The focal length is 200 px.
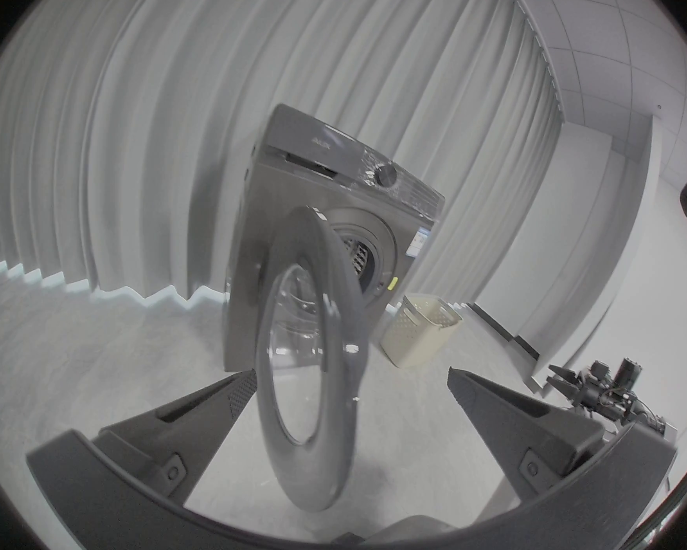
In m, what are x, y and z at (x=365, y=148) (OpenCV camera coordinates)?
(0.050, -0.293, 0.423)

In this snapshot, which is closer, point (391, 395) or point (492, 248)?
point (391, 395)

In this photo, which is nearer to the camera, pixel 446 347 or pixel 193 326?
pixel 193 326

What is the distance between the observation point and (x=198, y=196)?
63.3cm

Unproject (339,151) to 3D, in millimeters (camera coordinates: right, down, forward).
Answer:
(-10, -267, 397)

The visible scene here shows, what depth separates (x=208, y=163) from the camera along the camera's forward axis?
0.598 m

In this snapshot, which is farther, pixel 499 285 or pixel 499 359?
pixel 499 285

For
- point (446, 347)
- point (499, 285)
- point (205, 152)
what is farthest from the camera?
point (499, 285)

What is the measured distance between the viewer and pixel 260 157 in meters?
0.345

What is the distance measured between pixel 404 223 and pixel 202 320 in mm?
922

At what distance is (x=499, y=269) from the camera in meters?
2.168

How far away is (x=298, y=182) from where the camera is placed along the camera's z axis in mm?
404

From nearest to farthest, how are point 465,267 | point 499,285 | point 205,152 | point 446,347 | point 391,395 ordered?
1. point 205,152
2. point 391,395
3. point 446,347
4. point 465,267
5. point 499,285

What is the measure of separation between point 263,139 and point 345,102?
63.2 centimetres

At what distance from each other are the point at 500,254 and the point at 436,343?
1822 mm

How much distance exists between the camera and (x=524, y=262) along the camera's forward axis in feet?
6.228

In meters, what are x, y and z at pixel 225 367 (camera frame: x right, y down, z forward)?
(-0.419, 0.332, 0.628)

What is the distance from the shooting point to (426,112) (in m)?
0.796

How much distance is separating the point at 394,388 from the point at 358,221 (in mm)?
826

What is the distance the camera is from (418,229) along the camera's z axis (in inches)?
25.32

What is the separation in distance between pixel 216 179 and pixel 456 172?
4.284 feet

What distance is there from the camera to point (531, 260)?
182.9cm

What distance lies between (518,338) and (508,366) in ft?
2.624
